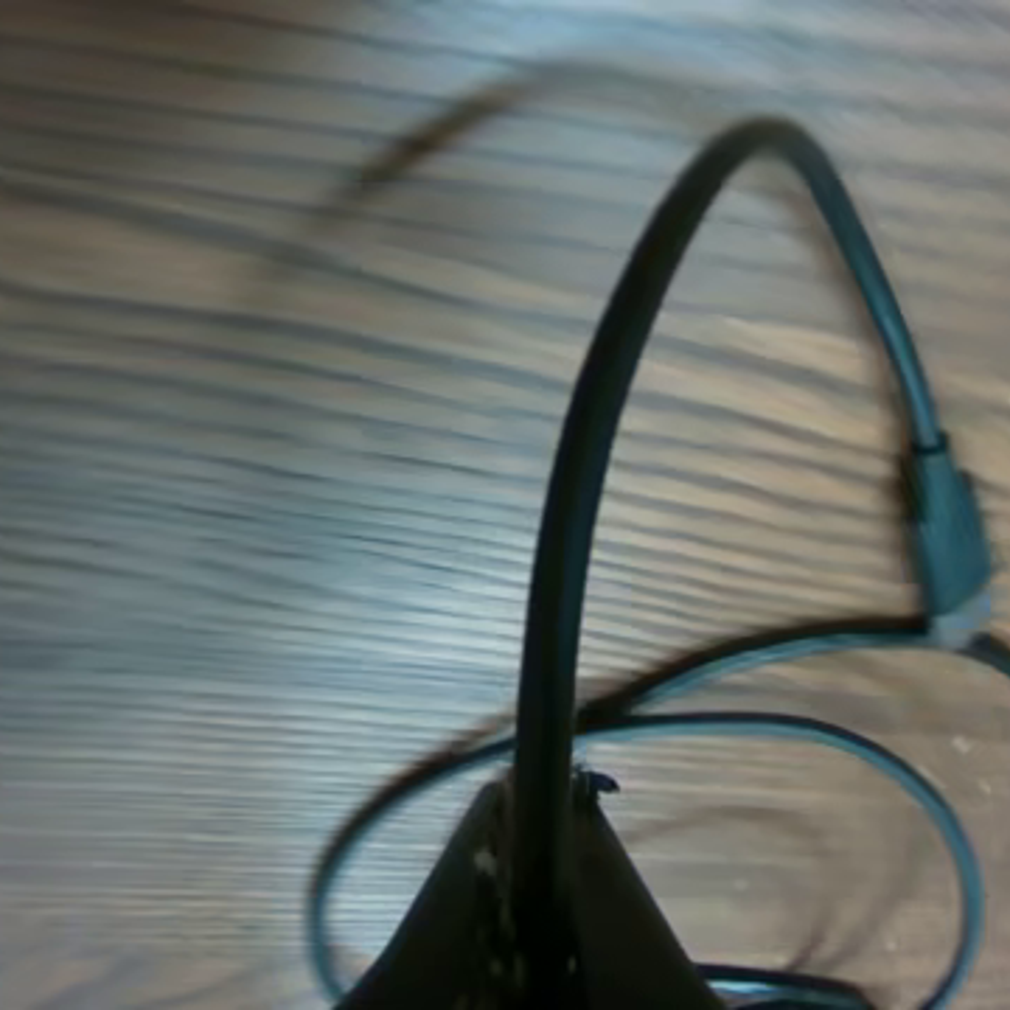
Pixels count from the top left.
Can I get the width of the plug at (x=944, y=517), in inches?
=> Roughly 0.6 inches
